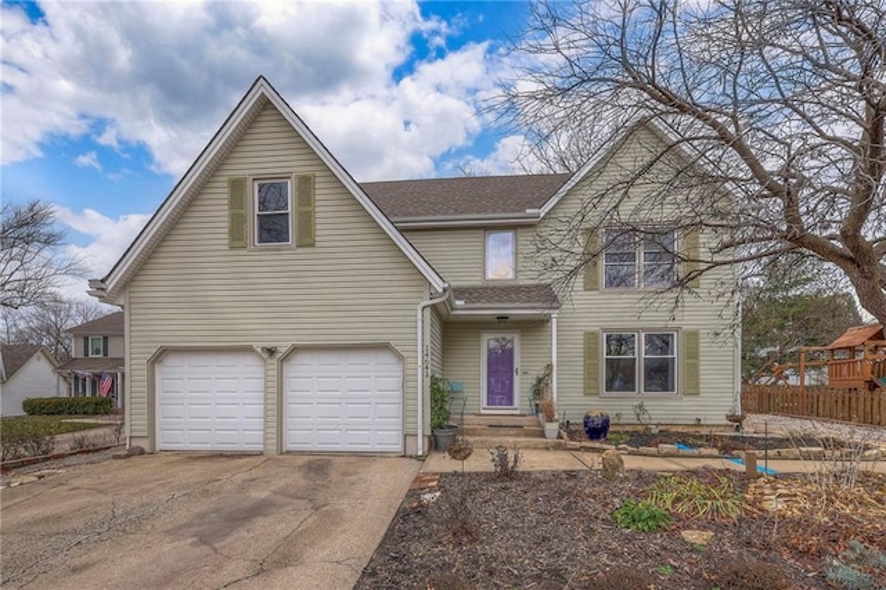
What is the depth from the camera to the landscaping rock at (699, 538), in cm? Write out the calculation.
Edges: (680, 535), (713, 538)
Physical size across the view ≈ 30.1 cm
Size in the image = √((713 − 680)² + (538 − 535)²) = 33 px
Focal length ≈ 480 px
Depth = focal length × physical size / size in the image = 480 × 30.1 / 33 = 437.8 cm
